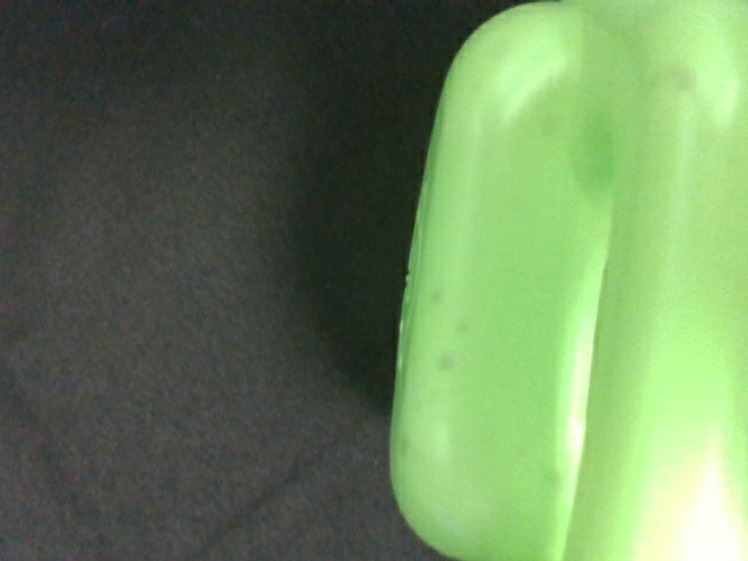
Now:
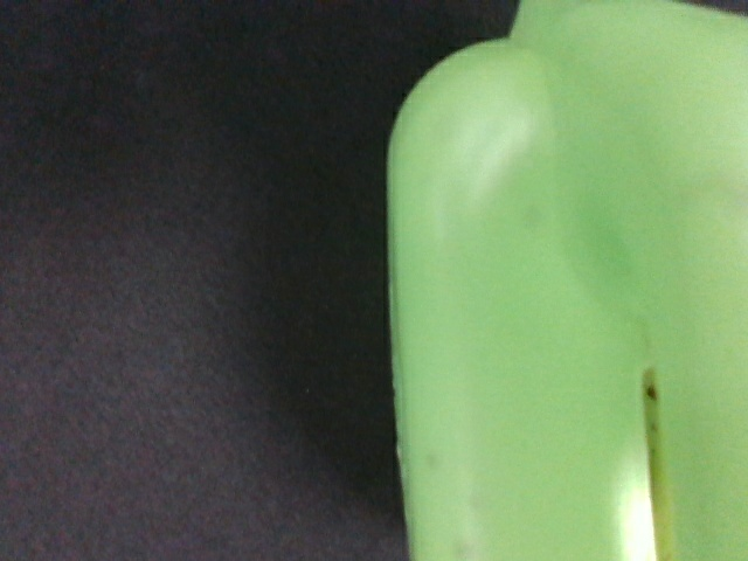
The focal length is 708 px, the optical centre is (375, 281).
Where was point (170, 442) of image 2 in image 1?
[204, 304]
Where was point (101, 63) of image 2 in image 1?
out of view
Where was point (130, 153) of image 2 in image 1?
[220, 54]
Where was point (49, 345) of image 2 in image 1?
[119, 201]
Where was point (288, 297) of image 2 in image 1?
[328, 203]
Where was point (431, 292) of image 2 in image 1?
[464, 173]
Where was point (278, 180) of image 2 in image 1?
[340, 103]
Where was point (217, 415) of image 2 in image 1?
[248, 290]
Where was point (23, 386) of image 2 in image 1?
[90, 231]
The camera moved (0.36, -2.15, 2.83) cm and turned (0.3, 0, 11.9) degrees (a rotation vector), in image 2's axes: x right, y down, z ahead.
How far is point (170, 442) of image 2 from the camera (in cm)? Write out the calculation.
Match in image 1: (204, 304)
Lens distortion: small
Corrected for the turn = (204, 304) rotated by (-0.3, 0, -11.9) degrees = (213, 342)
Shift in y = 342 − 442 = -100 px
Pixels from centre = 342 − 281 = 61 px
Depth = (focal length × move down − pixels from centre × move ahead) / shift = (708 × (-2.15) − 61 × 2.83) / (-100) = (-1522.2 − 172.63) / (-100) = -1694.83 / (-100) = 16.9 cm
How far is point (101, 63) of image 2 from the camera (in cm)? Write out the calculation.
Match in image 1: out of view, so can't triangulate
Estimated depth ≈ 17.3 cm
